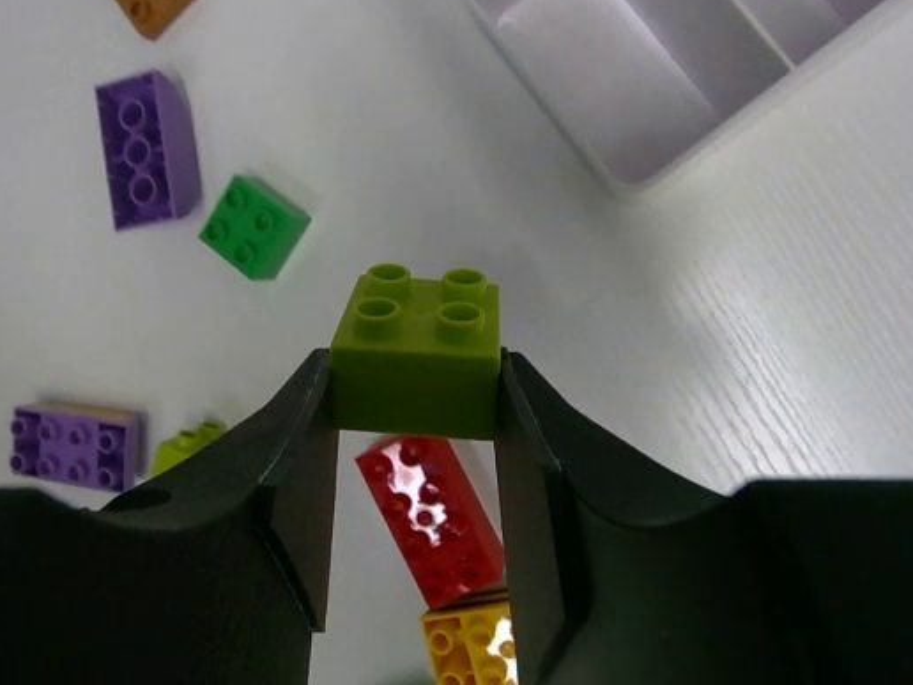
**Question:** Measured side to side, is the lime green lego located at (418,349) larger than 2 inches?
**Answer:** nope

